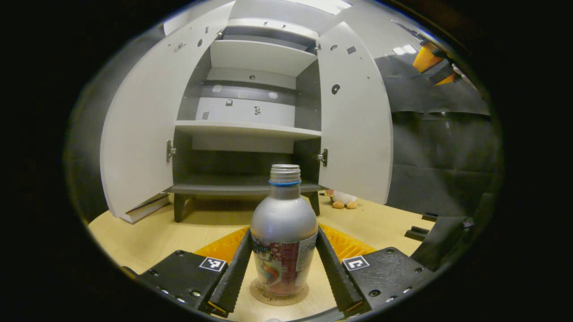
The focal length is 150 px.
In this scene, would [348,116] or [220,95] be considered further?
[220,95]

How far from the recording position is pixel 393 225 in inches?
13.65

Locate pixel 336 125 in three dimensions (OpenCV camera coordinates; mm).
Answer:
(147, -120, 381)

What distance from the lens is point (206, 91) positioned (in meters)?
0.51

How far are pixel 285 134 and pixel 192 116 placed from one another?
39.2 centimetres

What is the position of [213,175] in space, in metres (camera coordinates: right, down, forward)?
(-0.287, 0.057, 0.512)

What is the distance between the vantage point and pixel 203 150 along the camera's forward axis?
1.705 ft

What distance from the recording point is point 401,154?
2.675ft

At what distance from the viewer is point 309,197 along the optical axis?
18.40 inches

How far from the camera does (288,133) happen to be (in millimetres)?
426

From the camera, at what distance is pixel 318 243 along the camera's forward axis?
0.11 meters

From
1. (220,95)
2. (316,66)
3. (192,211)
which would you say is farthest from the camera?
(220,95)

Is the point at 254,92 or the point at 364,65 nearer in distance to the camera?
the point at 364,65

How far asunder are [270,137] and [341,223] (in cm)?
44.4

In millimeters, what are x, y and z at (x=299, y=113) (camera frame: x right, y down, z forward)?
(64, -258, 626)

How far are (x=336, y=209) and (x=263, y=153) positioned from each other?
411 mm

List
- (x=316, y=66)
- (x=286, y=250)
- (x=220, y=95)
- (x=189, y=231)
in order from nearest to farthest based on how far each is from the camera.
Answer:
(x=286, y=250)
(x=189, y=231)
(x=316, y=66)
(x=220, y=95)

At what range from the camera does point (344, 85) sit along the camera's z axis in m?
0.34

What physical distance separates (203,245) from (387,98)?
1.873 ft

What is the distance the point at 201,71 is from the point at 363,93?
1.911ft

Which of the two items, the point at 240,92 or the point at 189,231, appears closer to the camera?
the point at 189,231

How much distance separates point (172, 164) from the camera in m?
0.29

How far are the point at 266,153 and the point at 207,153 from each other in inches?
10.04
